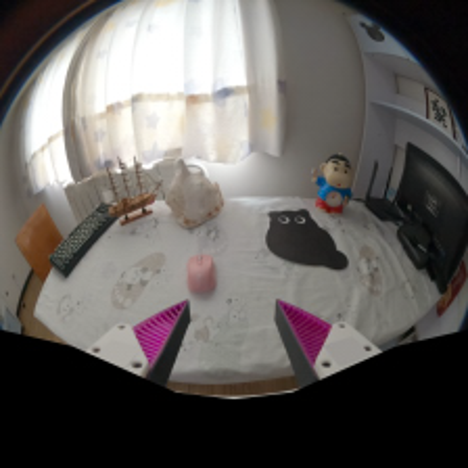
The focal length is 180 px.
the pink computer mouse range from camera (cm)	38
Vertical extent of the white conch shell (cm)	16
